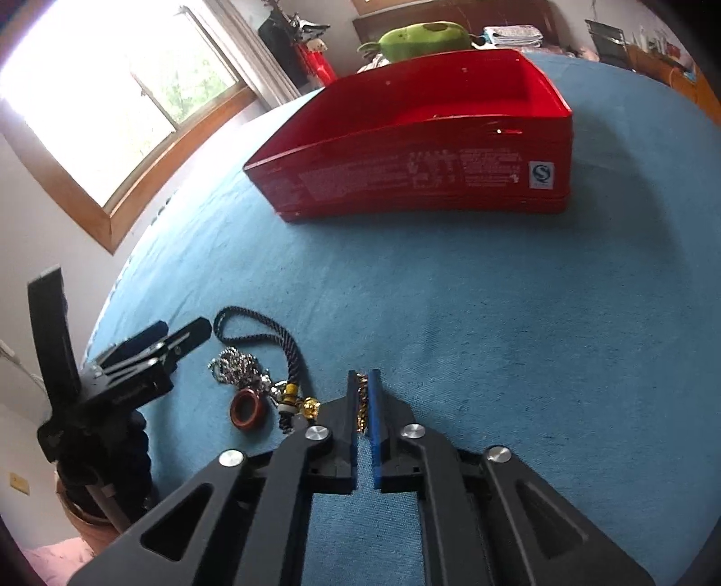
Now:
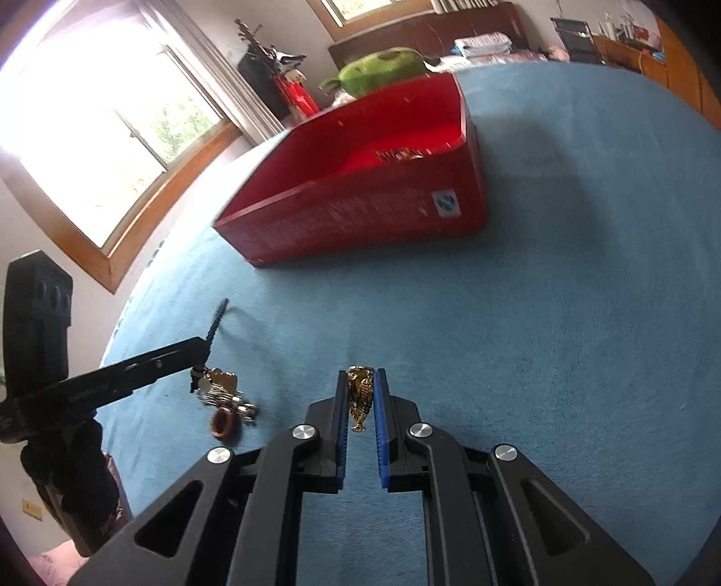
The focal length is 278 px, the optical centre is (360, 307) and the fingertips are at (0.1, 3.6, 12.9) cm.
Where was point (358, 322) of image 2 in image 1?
[437, 293]
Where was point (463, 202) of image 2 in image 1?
[558, 177]
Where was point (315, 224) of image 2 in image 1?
[379, 175]
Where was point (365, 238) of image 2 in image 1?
[437, 199]
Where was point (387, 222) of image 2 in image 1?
[471, 185]
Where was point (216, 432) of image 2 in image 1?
[236, 420]
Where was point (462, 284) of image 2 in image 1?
[551, 265]
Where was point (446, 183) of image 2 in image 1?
[546, 153]
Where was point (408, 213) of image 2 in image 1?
[498, 178]
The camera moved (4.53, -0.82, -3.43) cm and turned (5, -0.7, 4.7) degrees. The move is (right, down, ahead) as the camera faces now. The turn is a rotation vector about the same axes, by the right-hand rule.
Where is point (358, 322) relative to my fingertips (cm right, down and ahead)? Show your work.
In image 1: (437, 293)
Lens distortion: small
Without the rotation = (437, 293) rotated by (-5, 0.7, -4.7) degrees = (440, 311)
Shift in x = 440 - 358 = 82 px
Pixels from centre = 440 - 360 = 80 px
Depth = (focal length × move right - pixels from centre × move ahead) / shift = (278 × 4.53 - 80 × (-3.43)) / 82 = (1259.34 - (-274.4)) / 82 = 1533.74 / 82 = 18.7 cm
Right of the camera = (x - centre x) × depth / focal length = (358 - 360) × 18.7 / 278 = -0.1 cm
Down from the camera = (y - centre y) × depth / focal length = (322 - 307) × 18.7 / 278 = 1.0 cm
Offset = (right, down, depth) - fingertips = (-0.1, 1.0, 18.7) - (0.1, 3.6, 12.9) = (-0.2, -2.6, 5.8) cm
Would closing now pinch that exact spot? no
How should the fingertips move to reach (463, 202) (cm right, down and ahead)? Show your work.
In image 1: (558, 177)
Lens distortion: too large to triangulate
Estimated depth ≈ 15.9 cm
Right of the camera ≈ 6.6 cm
Down from the camera ≈ -6.7 cm
Offset = (right, down, depth) - fingertips = (6.6, -6.7, 15.9) - (0.1, 3.6, 12.9) = (6.5, -10.3, 3.0) cm
Would closing now pinch that exact spot? no
